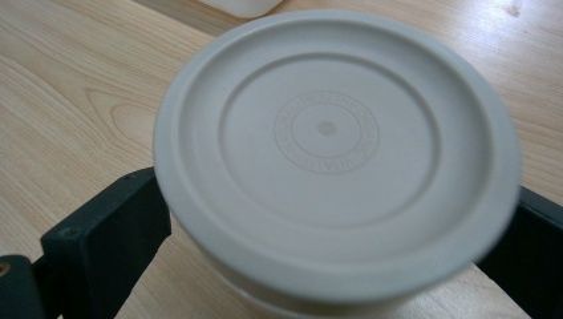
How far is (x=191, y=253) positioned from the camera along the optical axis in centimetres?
13.4

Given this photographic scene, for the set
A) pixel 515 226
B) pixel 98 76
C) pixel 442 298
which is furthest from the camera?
pixel 98 76

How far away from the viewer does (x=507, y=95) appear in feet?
0.597

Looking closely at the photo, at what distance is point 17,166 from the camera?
0.164 metres

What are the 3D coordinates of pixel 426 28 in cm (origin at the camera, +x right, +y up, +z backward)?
(11.3, 10.1, -22.1)

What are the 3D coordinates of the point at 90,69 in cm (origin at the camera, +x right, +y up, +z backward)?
(-13.7, 6.4, -20.6)

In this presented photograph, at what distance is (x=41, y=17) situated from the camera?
0.798 ft

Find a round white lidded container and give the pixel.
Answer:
(336,153)

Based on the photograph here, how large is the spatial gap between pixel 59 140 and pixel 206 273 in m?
0.126

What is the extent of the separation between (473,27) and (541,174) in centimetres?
13.0

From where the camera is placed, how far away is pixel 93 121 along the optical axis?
0.590ft

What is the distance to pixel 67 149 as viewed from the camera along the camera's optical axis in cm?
16.9

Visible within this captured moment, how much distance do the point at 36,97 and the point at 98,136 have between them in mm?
64

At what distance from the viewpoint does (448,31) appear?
0.717ft

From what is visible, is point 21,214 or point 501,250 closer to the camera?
point 501,250

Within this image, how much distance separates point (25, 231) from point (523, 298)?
19.8 centimetres

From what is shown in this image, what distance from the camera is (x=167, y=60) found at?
20.9cm

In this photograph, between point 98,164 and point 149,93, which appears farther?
point 149,93
